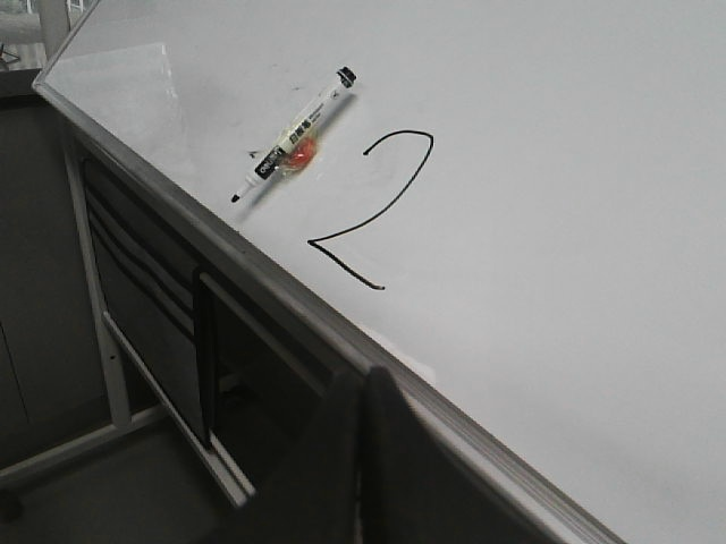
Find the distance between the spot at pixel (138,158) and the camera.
586 mm.
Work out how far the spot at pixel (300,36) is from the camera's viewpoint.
525 mm.
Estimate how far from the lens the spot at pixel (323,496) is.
70 mm.
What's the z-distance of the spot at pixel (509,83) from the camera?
371 mm.
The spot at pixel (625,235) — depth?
290 mm.
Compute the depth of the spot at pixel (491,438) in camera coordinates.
280 mm.
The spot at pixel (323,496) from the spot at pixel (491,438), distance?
228 mm.
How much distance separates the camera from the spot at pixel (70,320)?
1117 mm.
